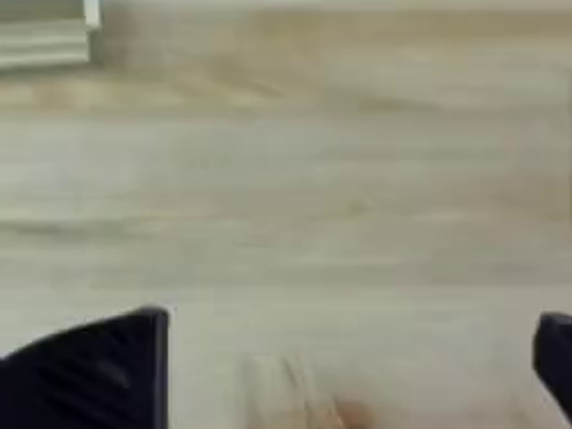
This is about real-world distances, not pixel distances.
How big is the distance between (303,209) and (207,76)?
0.126 m

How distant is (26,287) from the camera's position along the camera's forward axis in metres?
0.487

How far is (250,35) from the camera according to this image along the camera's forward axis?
618 mm

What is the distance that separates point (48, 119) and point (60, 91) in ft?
0.080

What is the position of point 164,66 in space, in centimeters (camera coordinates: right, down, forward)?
(-8.8, -10.6, 59.2)

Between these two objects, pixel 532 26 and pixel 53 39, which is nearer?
pixel 53 39

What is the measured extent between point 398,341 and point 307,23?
10.07 inches

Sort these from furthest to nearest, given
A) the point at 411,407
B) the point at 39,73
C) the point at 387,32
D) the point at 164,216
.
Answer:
the point at 387,32
the point at 39,73
the point at 164,216
the point at 411,407

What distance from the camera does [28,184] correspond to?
524 mm

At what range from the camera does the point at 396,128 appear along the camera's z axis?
590mm

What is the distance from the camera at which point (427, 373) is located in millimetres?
498

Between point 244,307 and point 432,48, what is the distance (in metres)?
0.255

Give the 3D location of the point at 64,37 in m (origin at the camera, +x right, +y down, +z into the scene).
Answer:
(-0.158, -0.126, 0.581)

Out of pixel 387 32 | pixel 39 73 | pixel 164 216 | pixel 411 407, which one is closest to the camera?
pixel 411 407

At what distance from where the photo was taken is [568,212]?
57.3 cm

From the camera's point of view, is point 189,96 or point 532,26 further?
point 532,26

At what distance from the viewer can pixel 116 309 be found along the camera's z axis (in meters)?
0.489

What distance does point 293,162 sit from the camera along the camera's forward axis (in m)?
0.563

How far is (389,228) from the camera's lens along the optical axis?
547 mm

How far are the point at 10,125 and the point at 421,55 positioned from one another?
30.0 cm

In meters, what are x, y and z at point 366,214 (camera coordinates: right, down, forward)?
(0.051, 0.000, 0.550)

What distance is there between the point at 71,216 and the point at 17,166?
54 millimetres

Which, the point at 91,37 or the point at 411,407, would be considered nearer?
the point at 411,407
